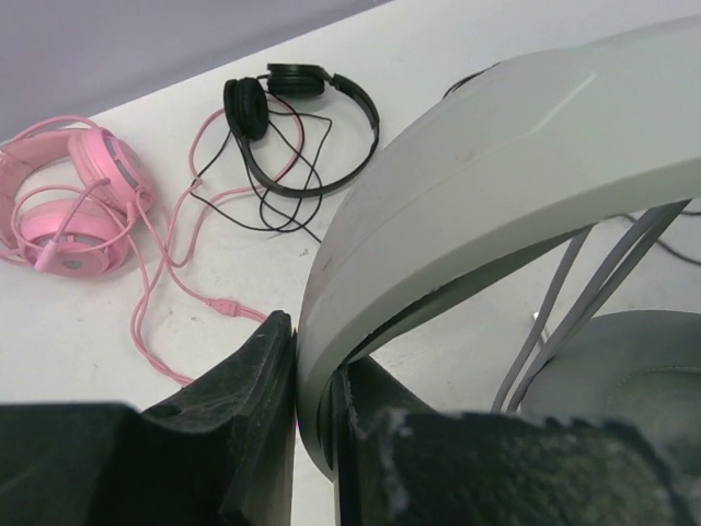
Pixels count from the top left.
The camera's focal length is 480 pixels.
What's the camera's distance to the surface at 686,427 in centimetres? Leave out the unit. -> 15.4
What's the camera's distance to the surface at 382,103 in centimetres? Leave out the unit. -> 58.7
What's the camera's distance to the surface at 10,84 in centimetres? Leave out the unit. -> 51.1
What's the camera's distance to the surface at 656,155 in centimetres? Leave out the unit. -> 6.4
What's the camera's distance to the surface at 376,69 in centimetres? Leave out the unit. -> 60.2
